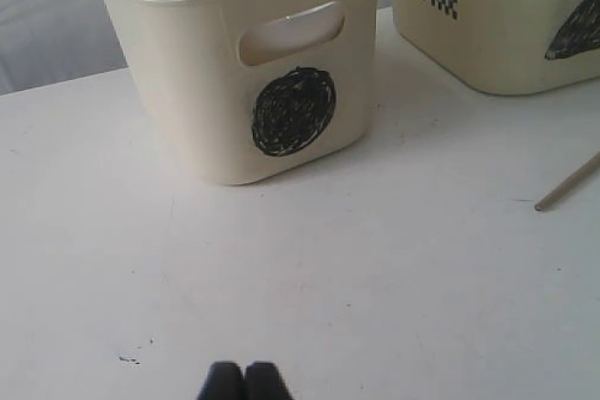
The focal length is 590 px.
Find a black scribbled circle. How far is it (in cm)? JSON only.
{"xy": [294, 109], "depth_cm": 42.0}
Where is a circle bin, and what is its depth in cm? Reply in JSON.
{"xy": [246, 113], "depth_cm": 40.8}
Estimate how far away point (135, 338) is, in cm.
34.2
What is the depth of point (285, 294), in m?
0.35
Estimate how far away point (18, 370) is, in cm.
33.7
